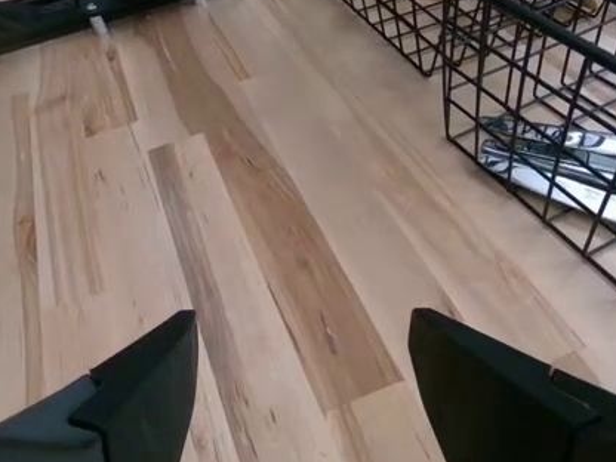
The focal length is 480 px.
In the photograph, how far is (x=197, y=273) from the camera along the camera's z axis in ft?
0.93

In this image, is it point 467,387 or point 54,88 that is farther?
point 54,88

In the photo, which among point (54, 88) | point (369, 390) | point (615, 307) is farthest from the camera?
point (54, 88)

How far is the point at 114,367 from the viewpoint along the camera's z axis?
7.3cm

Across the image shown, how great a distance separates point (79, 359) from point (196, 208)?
11.8 cm

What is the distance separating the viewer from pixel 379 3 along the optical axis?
43.3cm

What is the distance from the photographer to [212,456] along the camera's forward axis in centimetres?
21.7

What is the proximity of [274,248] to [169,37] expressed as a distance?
0.28 m

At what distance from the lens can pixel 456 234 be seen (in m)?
0.29

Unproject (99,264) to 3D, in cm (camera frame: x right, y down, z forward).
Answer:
(-13.0, 2.1, 29.0)

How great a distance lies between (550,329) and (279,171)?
186 mm

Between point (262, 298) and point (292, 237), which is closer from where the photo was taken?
point (262, 298)

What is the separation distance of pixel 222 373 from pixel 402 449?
0.304 ft

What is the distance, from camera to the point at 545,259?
0.27 m

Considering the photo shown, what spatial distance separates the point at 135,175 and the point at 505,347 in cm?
30.3

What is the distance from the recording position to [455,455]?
0.288ft

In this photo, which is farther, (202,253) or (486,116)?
(486,116)

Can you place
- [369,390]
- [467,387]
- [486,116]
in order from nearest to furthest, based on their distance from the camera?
[467,387] < [369,390] < [486,116]

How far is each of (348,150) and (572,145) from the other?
0.463 ft

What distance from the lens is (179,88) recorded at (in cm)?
40.1

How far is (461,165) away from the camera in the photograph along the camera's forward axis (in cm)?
32.4

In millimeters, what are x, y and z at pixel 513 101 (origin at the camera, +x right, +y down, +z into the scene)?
(146, -93, 359)

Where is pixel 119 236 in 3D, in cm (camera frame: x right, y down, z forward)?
(-12.3, 0.3, 30.3)
